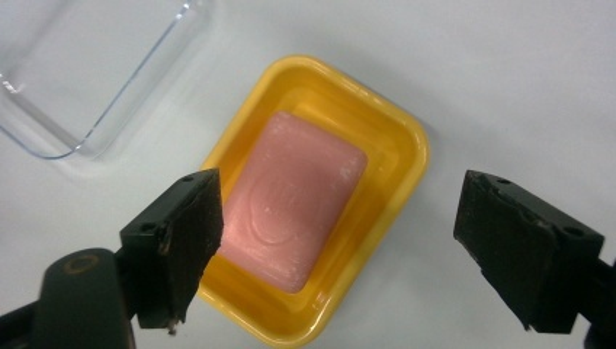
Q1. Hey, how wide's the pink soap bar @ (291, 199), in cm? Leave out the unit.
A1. 5.0

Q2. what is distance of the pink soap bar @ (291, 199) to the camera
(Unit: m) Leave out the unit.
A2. 0.146

